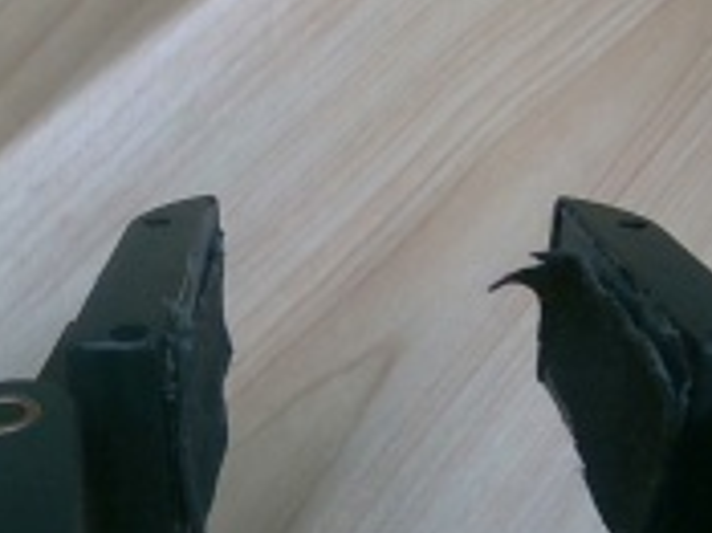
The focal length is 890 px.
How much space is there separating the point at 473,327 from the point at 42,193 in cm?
8.1

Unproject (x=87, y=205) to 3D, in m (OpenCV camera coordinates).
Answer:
(-0.048, -0.011, 0.155)

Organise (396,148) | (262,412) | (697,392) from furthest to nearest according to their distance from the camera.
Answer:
1. (396,148)
2. (262,412)
3. (697,392)

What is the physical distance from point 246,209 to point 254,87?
2.6 centimetres

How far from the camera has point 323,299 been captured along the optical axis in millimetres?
158

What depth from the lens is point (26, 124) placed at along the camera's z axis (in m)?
0.158

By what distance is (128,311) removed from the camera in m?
0.082

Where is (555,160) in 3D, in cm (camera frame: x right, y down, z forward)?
(4.0, -2.1, 18.0)

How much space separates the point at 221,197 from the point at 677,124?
0.324ft

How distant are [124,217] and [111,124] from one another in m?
0.019

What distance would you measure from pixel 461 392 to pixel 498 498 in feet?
0.063

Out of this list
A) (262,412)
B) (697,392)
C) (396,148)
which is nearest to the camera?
(697,392)

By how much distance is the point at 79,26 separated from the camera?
16.8cm

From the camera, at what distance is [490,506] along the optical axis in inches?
5.92

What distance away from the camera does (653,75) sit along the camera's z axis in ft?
0.637

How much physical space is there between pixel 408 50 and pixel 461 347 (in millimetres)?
63

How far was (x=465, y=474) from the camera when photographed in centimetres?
15.2

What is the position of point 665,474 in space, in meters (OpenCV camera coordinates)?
(0.027, 0.018, 0.077)

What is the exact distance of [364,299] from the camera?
16.0cm

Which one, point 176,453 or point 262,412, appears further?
point 262,412

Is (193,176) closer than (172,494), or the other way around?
(172,494)

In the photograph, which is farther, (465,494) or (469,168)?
(469,168)

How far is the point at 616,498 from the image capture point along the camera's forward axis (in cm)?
8.5
